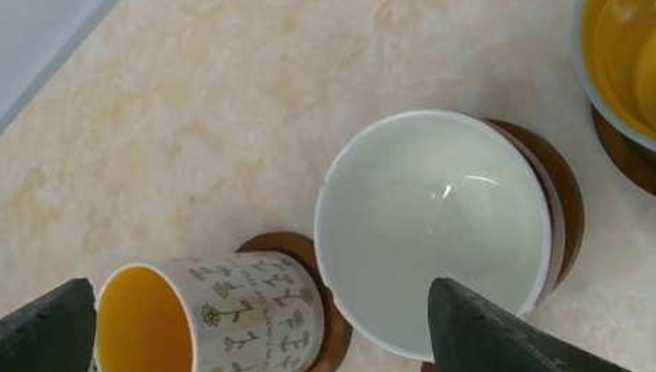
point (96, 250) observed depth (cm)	55
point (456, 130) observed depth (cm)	28
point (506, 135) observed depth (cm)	26
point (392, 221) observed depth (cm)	33
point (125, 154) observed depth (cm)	53
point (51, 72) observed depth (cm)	60
